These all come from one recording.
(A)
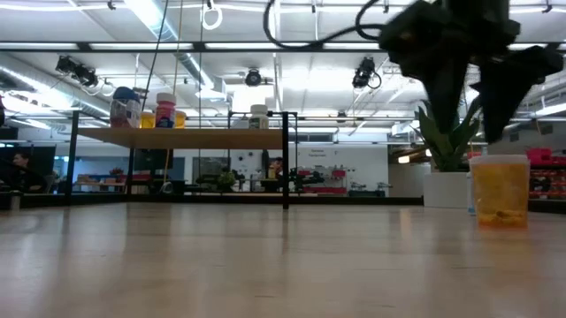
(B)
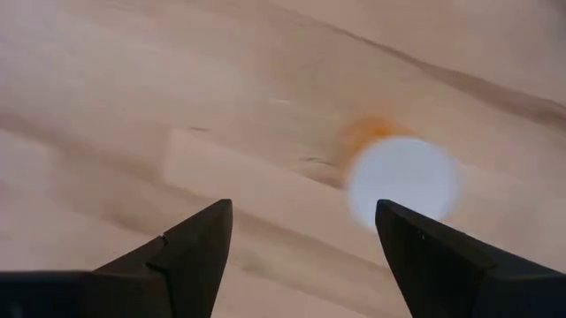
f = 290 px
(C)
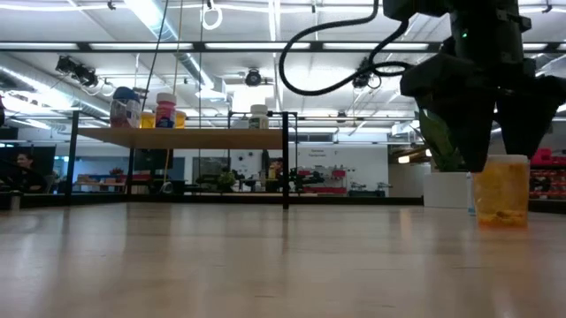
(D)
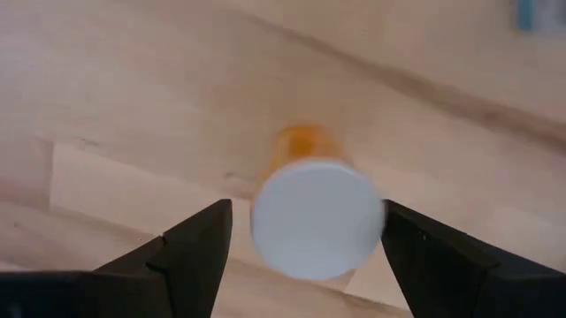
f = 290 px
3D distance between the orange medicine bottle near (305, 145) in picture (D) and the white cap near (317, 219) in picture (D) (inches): 2.0
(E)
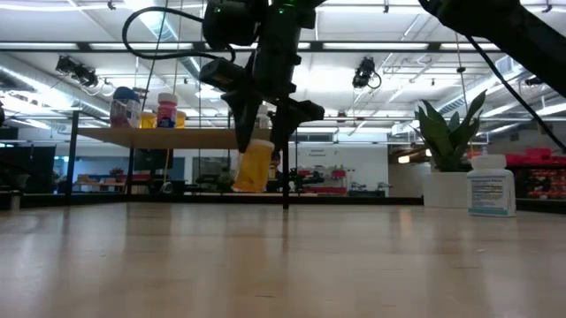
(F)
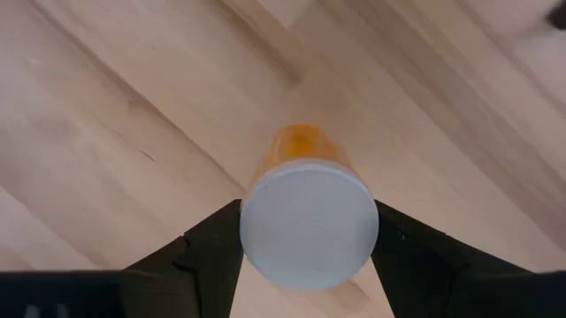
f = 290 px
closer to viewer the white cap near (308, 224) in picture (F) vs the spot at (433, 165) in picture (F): white cap near (308, 224) in picture (F)
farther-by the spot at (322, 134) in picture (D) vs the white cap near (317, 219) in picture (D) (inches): 2.4
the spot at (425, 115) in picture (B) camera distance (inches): 6.9
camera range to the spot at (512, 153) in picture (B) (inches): 7.0
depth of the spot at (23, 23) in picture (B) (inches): 7.2
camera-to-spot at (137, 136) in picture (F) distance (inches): 7.8
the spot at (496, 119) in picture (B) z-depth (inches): 6.8
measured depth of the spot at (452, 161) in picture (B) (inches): 7.2
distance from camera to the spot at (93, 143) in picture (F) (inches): 8.1
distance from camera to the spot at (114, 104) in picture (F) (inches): 7.7
